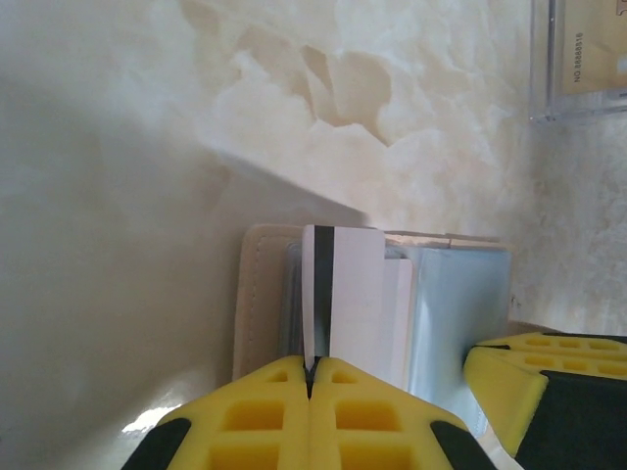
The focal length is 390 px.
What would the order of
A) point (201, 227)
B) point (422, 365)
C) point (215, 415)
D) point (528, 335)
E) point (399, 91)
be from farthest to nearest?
1. point (528, 335)
2. point (422, 365)
3. point (399, 91)
4. point (201, 227)
5. point (215, 415)

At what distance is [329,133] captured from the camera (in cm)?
12.1

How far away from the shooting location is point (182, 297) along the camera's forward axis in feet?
0.317

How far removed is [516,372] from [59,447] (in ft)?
0.481

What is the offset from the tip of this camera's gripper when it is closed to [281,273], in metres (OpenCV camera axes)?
(-0.008, -0.024, 0.021)

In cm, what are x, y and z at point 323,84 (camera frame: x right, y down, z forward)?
(0.5, -4.7, 11.8)

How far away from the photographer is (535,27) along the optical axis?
0.200 metres

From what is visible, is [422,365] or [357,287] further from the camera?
[422,365]

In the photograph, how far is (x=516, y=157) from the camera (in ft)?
0.664

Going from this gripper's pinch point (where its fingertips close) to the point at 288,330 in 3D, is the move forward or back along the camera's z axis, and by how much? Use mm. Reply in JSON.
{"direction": "forward", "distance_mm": 24}

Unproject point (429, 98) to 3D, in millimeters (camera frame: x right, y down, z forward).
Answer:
(48, -55, 151)

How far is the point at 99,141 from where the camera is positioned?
0.082 m

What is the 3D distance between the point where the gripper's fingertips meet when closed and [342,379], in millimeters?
16

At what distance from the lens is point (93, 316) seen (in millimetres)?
84

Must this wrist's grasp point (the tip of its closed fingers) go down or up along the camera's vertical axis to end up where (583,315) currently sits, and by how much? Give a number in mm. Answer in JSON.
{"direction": "down", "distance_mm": 26}

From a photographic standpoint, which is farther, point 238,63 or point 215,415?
point 238,63

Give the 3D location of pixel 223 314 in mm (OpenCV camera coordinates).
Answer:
(-22, 21, 104)

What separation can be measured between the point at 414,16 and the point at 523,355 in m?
0.141

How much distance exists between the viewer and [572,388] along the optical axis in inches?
5.16

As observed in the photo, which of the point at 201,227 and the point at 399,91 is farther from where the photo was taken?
the point at 399,91

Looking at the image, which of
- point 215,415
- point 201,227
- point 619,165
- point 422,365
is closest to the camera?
point 215,415

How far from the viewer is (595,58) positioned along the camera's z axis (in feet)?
0.670

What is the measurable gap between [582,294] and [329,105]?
27.7 centimetres

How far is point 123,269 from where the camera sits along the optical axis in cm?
8.7

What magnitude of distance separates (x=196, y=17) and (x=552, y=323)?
275 mm

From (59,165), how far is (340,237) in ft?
0.220
